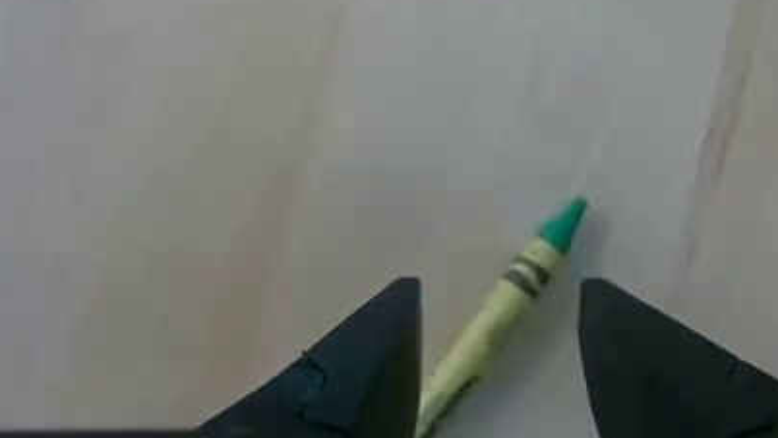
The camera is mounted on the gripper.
Only counting the approach direction, the green-tipped yellow-green crayon located at (x=506, y=305) is forward of the fingertip plane by 1 inch.
